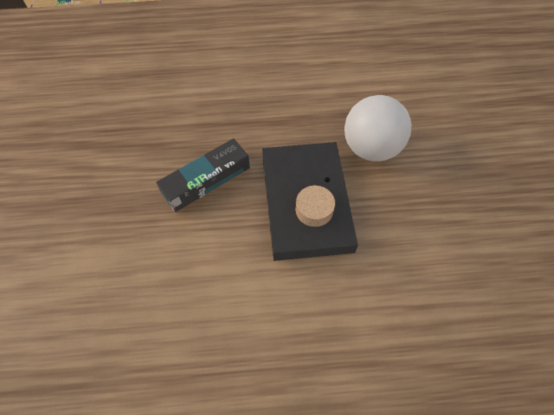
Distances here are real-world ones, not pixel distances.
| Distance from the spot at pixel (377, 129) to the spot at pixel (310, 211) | 8.8 centimetres |
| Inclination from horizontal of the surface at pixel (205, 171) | 0 degrees |
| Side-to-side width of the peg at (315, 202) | 3.1 centimetres |
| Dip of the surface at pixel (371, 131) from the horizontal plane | 49 degrees |
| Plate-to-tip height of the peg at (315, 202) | 1.3 centimetres |
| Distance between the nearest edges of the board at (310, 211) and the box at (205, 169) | 1.2 centimetres |
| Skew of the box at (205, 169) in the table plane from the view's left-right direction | 36 degrees |
